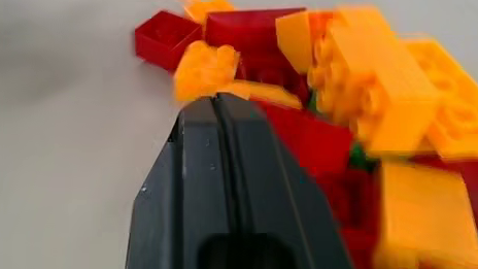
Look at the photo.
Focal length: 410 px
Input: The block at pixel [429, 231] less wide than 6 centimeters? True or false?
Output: True
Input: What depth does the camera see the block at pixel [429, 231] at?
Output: The block at pixel [429, 231] sits about 13.4 centimeters away.
